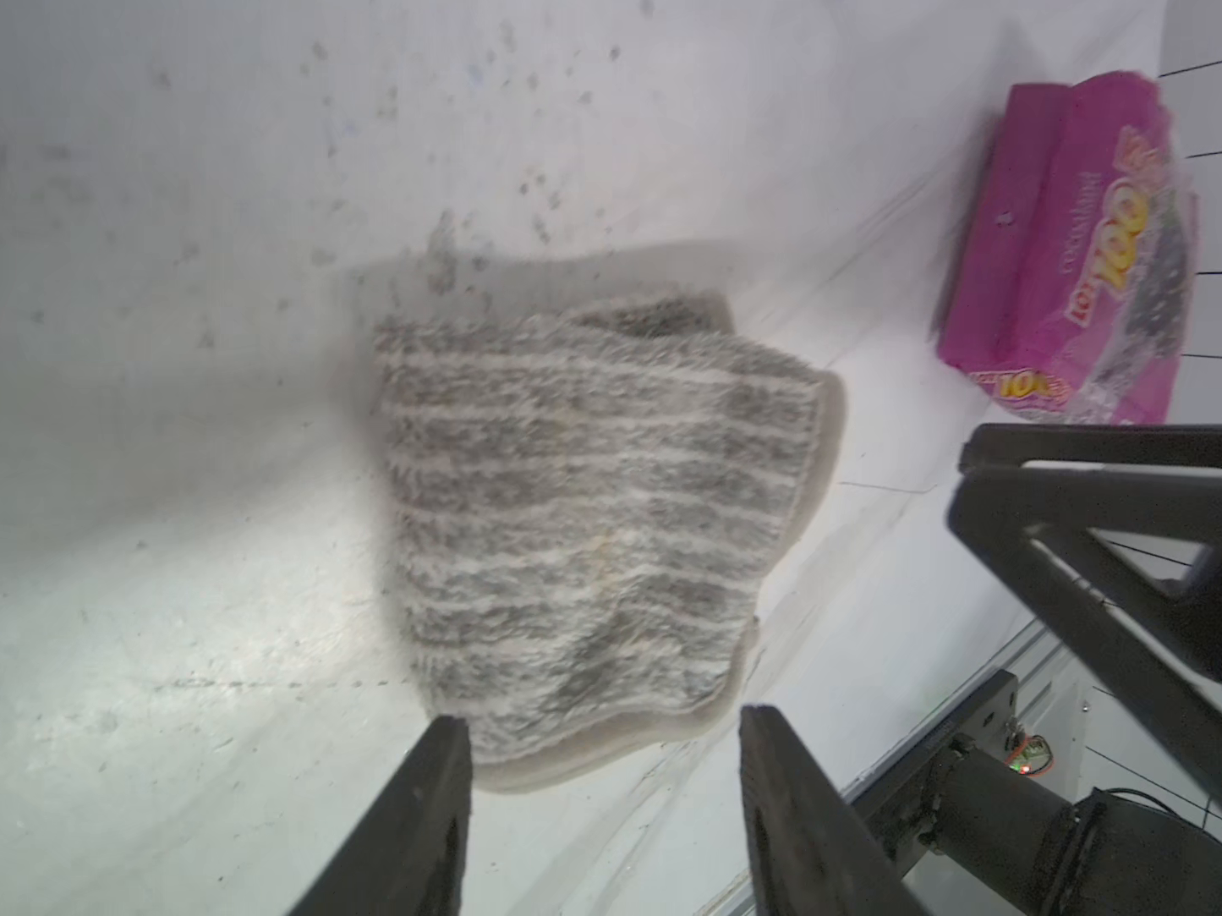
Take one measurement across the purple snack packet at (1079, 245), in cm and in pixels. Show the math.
Real size ≈ 11.7 cm
Edge pixels: (973, 220), (1194, 273)
Size in pixels = √((1194 − 973)² + (273 − 220)²) = 227 px
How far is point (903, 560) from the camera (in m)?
0.32
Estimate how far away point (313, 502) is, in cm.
14.1
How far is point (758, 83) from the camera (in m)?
0.20
